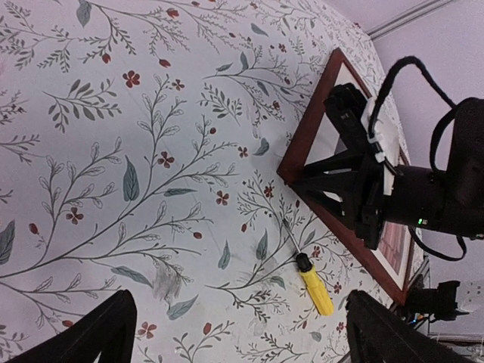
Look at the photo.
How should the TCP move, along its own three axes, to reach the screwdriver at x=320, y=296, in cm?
9.3 centimetres to the right; 15.3 centimetres down; 12.2 centimetres forward
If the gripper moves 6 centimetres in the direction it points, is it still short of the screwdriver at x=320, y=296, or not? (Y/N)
Y
